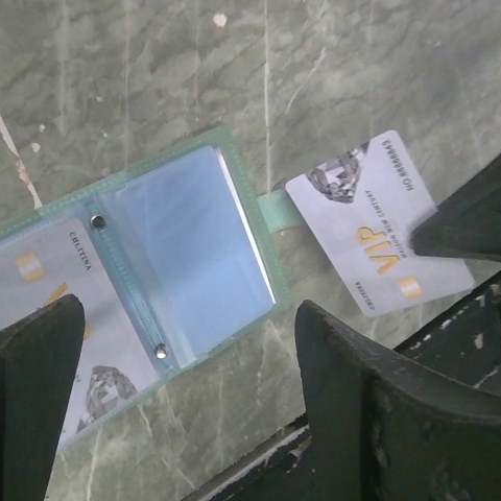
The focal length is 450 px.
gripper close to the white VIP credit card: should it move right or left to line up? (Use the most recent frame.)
right
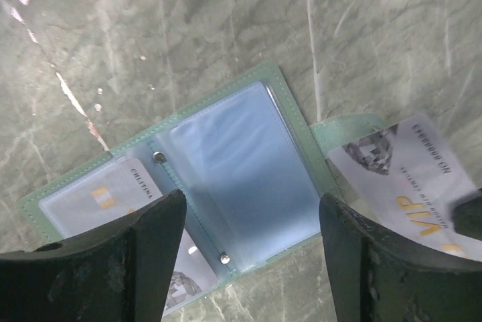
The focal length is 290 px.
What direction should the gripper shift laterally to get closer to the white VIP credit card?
left
